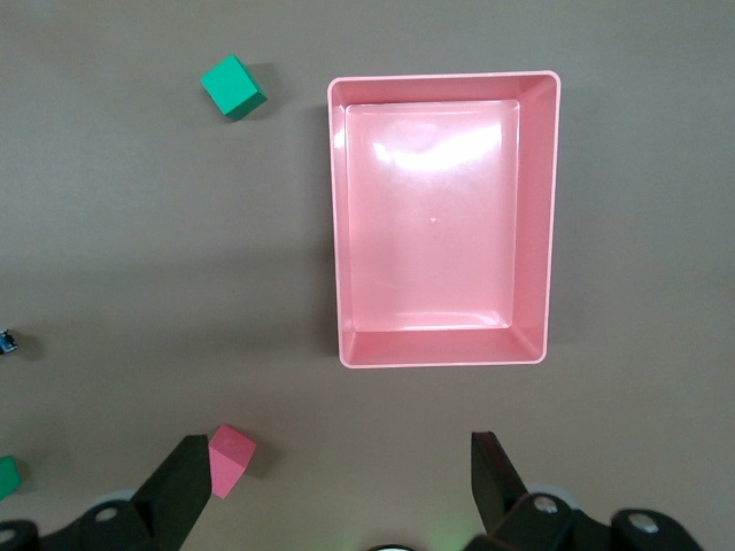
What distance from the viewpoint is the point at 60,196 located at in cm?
58.1

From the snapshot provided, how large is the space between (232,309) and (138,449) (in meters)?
0.270

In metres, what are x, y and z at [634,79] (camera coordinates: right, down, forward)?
(0.325, -0.243, 0.540)

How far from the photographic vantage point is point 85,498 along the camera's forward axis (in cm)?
67.9

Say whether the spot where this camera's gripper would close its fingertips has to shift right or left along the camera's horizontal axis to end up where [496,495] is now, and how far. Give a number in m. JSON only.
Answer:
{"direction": "right", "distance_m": 0.045}

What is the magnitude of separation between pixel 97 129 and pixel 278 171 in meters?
0.238

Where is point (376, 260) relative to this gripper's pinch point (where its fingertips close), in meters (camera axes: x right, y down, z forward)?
(0.019, -0.083, 0.432)

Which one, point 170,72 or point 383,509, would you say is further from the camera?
point 383,509

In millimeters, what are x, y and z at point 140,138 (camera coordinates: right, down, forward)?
(-294, -178, 565)

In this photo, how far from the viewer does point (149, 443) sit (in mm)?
657

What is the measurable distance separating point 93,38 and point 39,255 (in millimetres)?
292

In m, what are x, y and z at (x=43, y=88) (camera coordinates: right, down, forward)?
(-0.411, -0.237, 0.554)

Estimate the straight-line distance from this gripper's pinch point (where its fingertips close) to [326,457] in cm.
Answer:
53.8

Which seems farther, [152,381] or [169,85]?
[152,381]

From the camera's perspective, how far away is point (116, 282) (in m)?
0.606

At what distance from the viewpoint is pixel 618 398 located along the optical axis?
630mm

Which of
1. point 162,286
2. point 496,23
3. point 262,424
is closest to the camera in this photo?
point 496,23

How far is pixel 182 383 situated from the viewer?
636mm

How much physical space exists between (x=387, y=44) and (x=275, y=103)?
15.6 centimetres

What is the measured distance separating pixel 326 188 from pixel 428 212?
0.136 m

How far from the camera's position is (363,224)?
1.923 ft

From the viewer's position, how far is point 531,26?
52.9cm

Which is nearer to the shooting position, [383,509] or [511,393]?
[511,393]

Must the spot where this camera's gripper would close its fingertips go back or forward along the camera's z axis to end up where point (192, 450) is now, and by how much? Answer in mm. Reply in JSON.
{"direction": "back", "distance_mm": 28}

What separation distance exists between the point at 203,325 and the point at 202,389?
0.320ft

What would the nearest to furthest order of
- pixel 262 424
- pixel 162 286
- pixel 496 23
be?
1. pixel 496 23
2. pixel 162 286
3. pixel 262 424

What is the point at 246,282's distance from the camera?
0.603 meters
